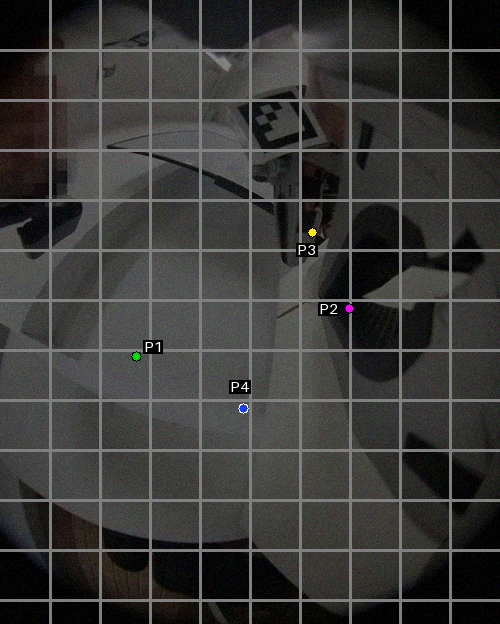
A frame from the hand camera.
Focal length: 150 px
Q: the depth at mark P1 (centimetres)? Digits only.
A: 39.3
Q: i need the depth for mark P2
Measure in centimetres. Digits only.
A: 8.8
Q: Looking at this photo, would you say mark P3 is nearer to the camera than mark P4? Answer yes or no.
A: yes
